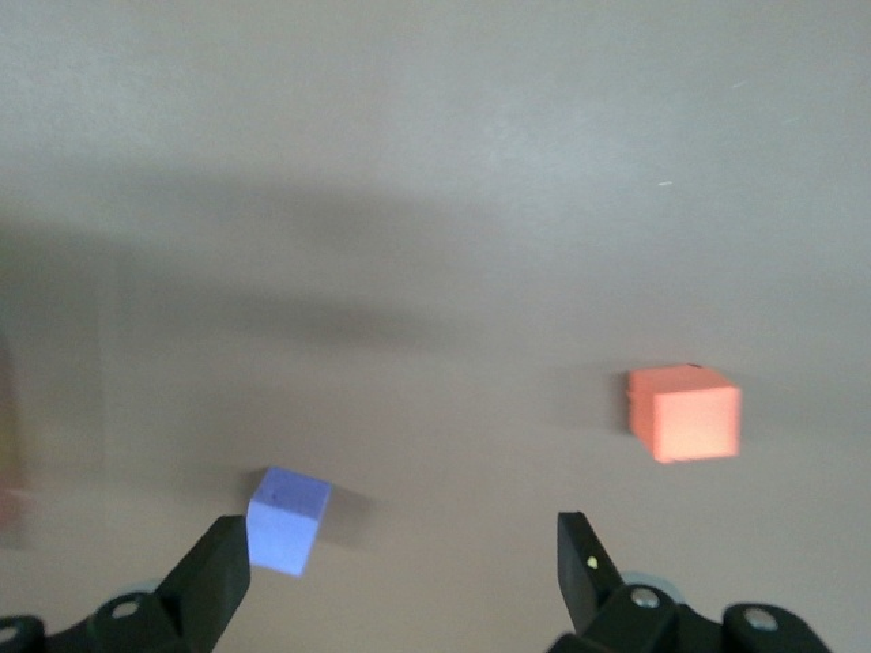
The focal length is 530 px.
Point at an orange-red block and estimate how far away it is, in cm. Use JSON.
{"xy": [685, 415], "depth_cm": 40.7}
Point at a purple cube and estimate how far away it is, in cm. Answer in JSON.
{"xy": [286, 518], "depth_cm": 44.2}
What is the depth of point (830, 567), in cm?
51.1
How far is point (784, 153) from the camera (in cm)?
40.7
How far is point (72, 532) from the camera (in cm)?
51.8
